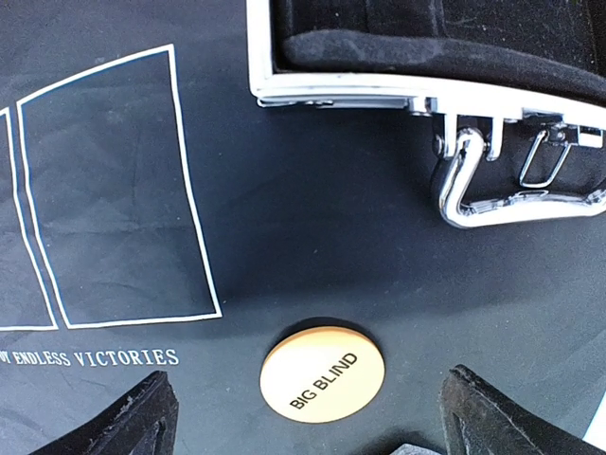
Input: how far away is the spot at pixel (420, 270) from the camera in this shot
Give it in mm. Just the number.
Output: 111
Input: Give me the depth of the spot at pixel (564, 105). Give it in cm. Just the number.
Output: 6.9
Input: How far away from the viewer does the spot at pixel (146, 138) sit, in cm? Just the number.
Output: 9.4
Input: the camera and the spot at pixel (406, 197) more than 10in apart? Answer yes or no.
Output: No
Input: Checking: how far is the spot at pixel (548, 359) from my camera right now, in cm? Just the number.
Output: 12.9
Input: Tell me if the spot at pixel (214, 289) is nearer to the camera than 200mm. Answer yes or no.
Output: Yes
